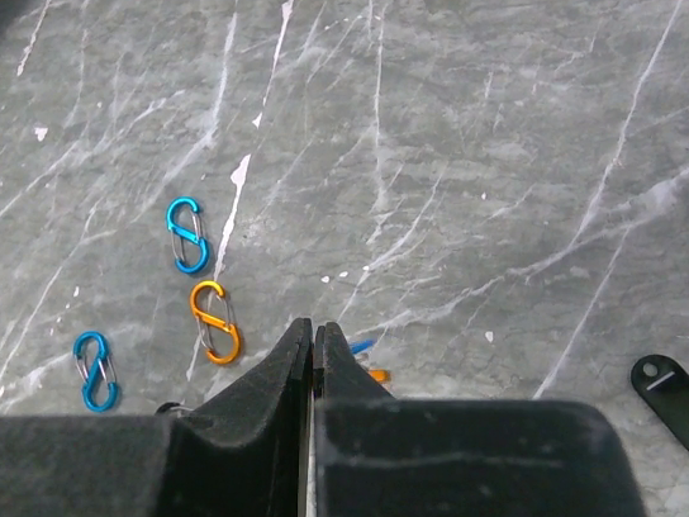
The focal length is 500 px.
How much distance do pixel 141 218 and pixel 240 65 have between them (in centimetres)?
12.3

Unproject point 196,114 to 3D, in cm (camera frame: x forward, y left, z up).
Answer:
(33.7, 10.0, 9.7)

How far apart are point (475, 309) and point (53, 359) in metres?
0.267

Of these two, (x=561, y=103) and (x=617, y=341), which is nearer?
(x=617, y=341)

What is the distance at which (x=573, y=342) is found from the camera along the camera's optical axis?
0.789 ft

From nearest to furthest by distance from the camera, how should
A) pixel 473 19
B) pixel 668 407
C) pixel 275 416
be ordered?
pixel 275 416 → pixel 668 407 → pixel 473 19

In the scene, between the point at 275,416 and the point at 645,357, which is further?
the point at 645,357

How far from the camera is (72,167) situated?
13.97 inches

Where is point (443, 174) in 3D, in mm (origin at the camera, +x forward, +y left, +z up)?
(280, -55, 47)

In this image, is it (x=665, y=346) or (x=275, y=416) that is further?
(x=665, y=346)

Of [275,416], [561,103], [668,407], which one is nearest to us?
[275,416]

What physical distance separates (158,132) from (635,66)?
0.292m

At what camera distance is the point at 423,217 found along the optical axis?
0.277 m

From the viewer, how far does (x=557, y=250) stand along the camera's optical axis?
254 mm

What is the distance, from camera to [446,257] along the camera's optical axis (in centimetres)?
26.7

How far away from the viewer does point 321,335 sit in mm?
133

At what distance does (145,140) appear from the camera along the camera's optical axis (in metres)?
0.344

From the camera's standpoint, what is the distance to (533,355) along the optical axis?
244 mm

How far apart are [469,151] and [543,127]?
0.041m

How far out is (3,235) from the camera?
357mm

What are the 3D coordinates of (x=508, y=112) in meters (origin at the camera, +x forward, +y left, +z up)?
(0.279, -0.091, 0.081)
